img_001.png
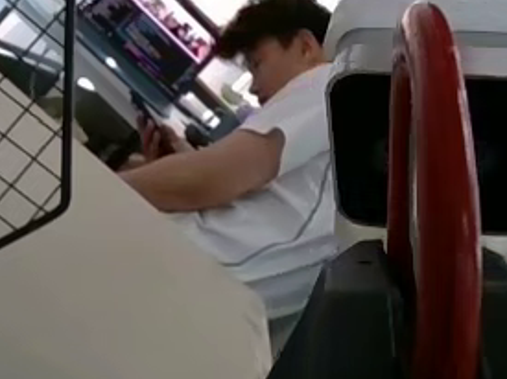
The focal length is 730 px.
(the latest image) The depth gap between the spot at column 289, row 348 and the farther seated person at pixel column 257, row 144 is 924mm.
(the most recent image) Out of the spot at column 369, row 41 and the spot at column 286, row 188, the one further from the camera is the spot at column 286, row 188.
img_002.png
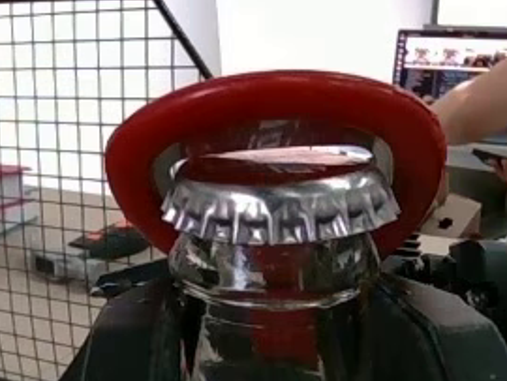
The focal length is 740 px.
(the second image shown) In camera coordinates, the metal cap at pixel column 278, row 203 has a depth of 80mm.
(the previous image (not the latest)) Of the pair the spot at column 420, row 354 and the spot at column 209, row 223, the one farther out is the spot at column 209, row 223.
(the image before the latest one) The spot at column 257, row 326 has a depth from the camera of 590mm.
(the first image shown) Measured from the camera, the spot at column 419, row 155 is 66mm away.
